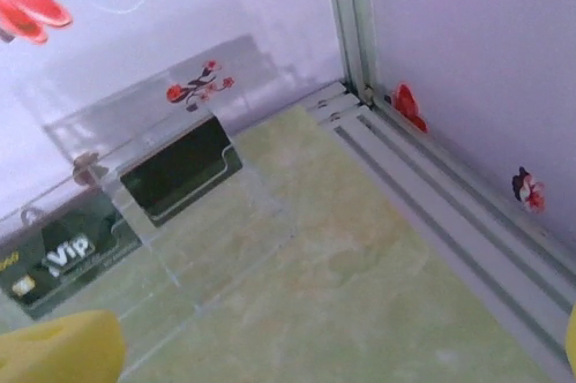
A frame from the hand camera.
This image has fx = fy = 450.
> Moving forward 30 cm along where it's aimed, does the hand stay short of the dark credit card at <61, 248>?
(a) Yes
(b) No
(b)
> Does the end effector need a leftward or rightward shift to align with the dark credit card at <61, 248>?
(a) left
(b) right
(a)
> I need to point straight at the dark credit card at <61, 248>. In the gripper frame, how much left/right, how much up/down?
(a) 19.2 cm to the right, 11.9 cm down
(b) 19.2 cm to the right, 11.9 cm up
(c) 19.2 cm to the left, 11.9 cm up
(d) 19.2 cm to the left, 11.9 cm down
(d)
